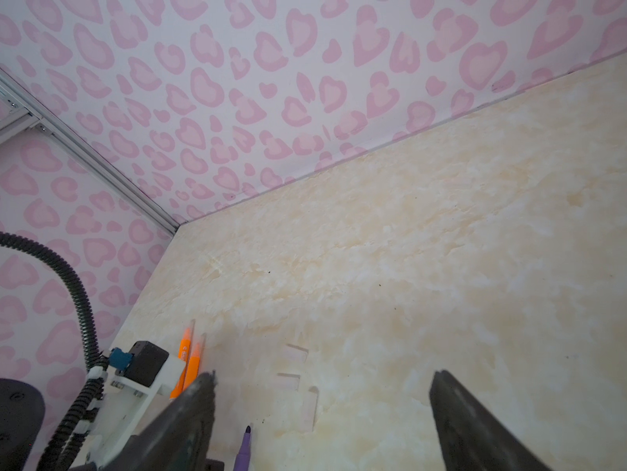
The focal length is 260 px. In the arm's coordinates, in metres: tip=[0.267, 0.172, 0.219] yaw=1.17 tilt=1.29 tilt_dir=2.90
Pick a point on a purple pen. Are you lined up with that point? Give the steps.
Purple pen: pixel (243, 455)
Where the gripper would land, going straight down: (439, 465)
Gap right in the picture ≈ -0.211 m
Gap up in the picture ≈ 0.016 m
Picture right, in the arm's axes = (cos(yaw), sin(yaw)) = (cos(1.17), sin(1.17)) = (0.390, 0.921)
Picture up, in the arm's axes = (-sin(yaw), cos(yaw)) = (-0.921, 0.390)
Move = gap right · picture right + gap up · picture up = -0.211 · (0.390, 0.921) + 0.016 · (-0.921, 0.390) = (-0.097, -0.188) m
New position = tip + move = (0.267, 0.172) + (-0.097, -0.188) = (0.170, -0.016) m
Length of the move = √((-0.097)² + (-0.188)²) = 0.212 m
Lined up (within 0.02 m)? 0.212 ≥ 0.02, so no
